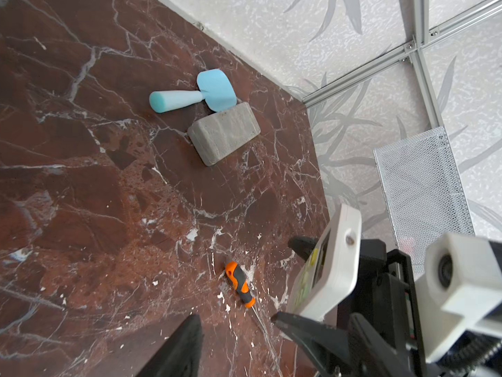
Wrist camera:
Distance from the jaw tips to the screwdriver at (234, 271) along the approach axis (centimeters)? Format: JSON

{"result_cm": 21.7}

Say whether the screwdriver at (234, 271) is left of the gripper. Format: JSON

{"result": true}

